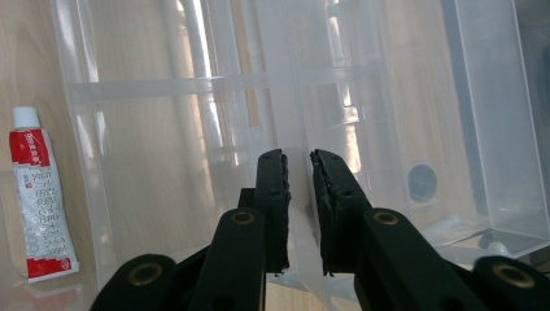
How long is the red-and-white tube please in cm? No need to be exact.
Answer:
Approximately 13 centimetres.
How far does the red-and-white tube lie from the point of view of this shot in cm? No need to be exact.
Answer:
Approximately 21 centimetres.
